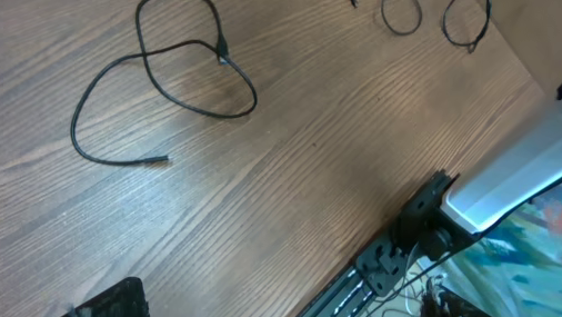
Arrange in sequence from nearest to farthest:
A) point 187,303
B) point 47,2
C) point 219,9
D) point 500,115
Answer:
point 187,303, point 47,2, point 219,9, point 500,115

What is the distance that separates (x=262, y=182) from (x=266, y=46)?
226mm

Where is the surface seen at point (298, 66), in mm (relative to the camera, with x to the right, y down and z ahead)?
(29, -151, 599)

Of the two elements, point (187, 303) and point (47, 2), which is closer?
point (187, 303)

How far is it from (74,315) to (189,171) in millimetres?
429

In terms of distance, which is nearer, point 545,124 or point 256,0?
point 545,124

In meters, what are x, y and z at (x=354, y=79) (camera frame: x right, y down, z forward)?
(0.129, -0.137, 0.632)

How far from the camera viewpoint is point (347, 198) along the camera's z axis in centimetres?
56.1

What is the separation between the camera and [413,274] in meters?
0.56

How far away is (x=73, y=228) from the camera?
0.43 metres

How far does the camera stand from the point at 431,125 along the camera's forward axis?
0.66m

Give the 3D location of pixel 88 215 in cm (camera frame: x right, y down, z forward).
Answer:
(-23.2, 6.8, 43.5)

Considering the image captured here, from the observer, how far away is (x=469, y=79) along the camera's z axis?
0.73 meters

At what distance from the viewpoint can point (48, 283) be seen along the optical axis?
15.83 inches

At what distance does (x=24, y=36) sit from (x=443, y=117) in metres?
0.67

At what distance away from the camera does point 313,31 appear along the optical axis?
2.069 ft

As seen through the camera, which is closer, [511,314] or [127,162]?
[127,162]

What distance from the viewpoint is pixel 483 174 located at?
34.3 cm

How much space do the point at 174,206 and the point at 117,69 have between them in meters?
0.20

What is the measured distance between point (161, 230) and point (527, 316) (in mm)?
1407

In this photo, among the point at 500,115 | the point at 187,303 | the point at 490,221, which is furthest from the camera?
the point at 500,115

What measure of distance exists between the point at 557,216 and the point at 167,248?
1.04 m

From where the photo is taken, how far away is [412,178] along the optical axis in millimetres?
615
